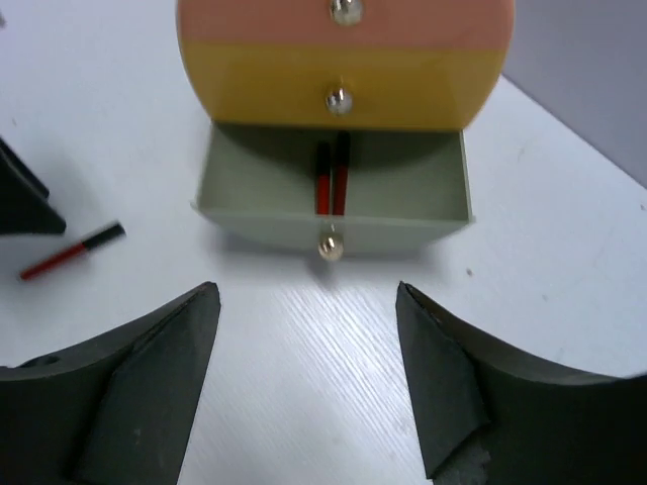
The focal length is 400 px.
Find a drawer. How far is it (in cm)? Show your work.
Position in the image: (430, 24)
Endpoints: (178, 25), (512, 25)
Apparent size = 512 - 178 = 334 px
Physical size ≈ 21.2 cm
Distance from the camera = focal length × physical size / apparent size = 400 × 21.2 / 334 = 25.4 cm
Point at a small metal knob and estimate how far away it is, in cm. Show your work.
Position in the image: (340, 100)
Endpoints: (330, 93), (348, 111)
Apparent size = √((348 - 330)² + (111 - 93)²) = 25 px
Physical size ≈ 1.9 cm
Distance from the camera = focal length × physical size / apparent size = 400 × 1.9 / 25 = 30.4 cm
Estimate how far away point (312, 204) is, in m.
0.40
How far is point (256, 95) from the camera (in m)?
0.30
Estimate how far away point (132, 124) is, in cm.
44.8
